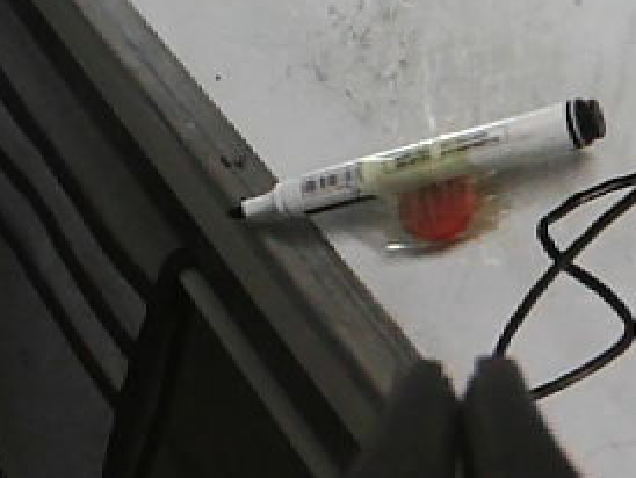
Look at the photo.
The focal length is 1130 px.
[request] What's the as-the-crow-flies distance from the spot at (205,149) to the spot at (521,100) (centimetres)? Use a full sentence.
[reply] As the crow flies, the spot at (205,149) to the spot at (521,100) is 12.7 cm.
[request] What's the distance from my viewpoint to the spot at (42,24) (centimetres)? Use a full sentence.
[reply] The spot at (42,24) appears at a camera distance of 65.4 cm.
[request] I want to know how far the spot at (319,384) is from the camera. I need it in centimetres. Use a full sentence.
[reply] From where the picture was taken, the spot at (319,384) is about 40.2 cm away.
[request] How far from the camera would you say the spot at (555,214) is (centimetres)? Use a full sentence.
[reply] Measured from the camera, the spot at (555,214) is 36.0 cm away.
[request] Which of the spot at (205,149) and the spot at (521,100) is the camera farther from? Use a full sentence.
[reply] Depth comparison of the spot at (205,149) and the spot at (521,100): the farther is the spot at (205,149).
